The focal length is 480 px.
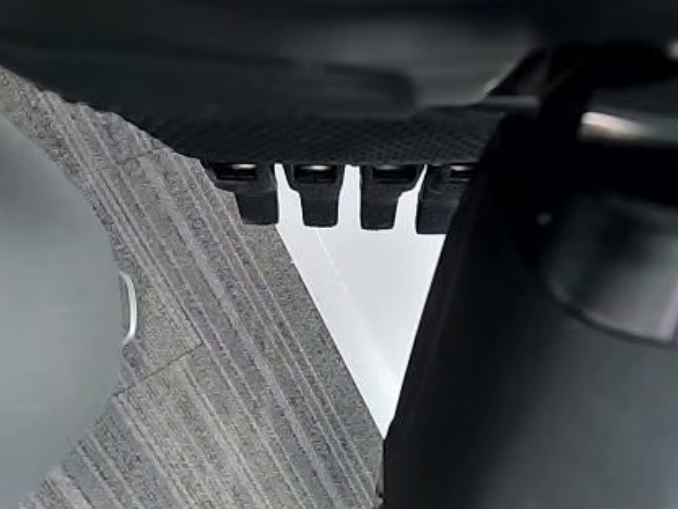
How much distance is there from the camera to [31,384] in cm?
11.2

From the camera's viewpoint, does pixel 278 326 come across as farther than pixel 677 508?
Yes

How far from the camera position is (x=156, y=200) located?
55.9 cm

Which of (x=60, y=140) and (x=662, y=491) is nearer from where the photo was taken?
(x=662, y=491)

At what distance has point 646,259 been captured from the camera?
38 millimetres

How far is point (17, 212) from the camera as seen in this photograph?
0.374 ft

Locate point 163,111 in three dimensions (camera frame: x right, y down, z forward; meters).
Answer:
(-0.022, -0.018, 0.066)

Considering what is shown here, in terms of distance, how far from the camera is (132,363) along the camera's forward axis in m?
0.526

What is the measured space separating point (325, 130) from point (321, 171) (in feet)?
0.183

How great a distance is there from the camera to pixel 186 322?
55.7 centimetres

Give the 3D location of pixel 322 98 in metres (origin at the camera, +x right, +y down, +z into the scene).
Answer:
(-0.002, -0.017, 0.057)

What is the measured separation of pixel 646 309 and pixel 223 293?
1.862 feet

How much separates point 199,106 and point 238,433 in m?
0.565

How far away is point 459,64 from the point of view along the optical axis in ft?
0.163

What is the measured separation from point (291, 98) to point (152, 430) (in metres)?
0.552

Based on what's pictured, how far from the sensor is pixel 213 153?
87 millimetres

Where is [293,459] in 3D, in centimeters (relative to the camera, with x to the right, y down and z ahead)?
(-5.6, 26.0, 59.6)

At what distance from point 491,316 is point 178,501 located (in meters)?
0.590

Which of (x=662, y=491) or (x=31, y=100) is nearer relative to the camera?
(x=662, y=491)

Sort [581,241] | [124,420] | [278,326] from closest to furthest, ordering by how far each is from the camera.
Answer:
1. [581,241]
2. [124,420]
3. [278,326]

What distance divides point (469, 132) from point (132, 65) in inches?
1.80

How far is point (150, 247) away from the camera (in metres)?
0.550

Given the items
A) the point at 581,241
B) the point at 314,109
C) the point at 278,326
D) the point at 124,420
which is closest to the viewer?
the point at 581,241
